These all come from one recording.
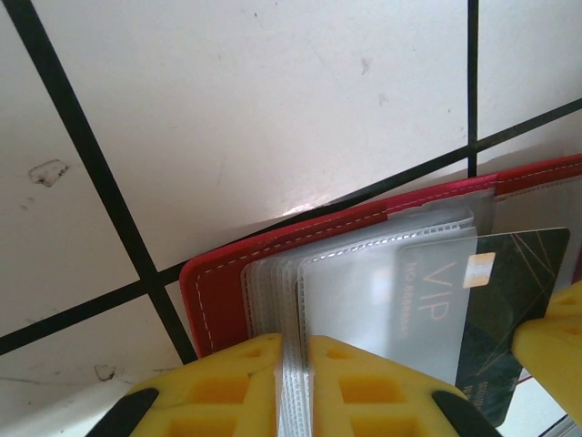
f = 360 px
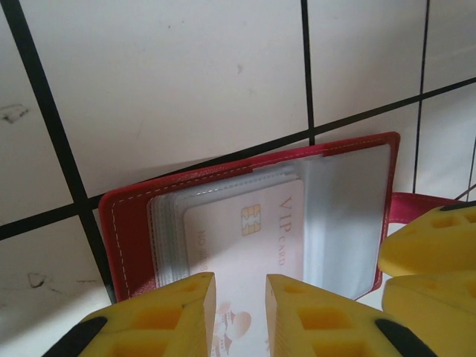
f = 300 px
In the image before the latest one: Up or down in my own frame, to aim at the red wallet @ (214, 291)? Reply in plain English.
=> In image space, the end effector points at the red wallet @ (214, 291) after moving up.
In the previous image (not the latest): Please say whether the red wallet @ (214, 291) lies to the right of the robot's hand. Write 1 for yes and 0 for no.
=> 0
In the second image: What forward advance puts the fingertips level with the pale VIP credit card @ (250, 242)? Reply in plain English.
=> Ignoring sideways offset, the pale VIP credit card @ (250, 242) is ahead of the fingertips along the gripper's axis by 2.4 cm.
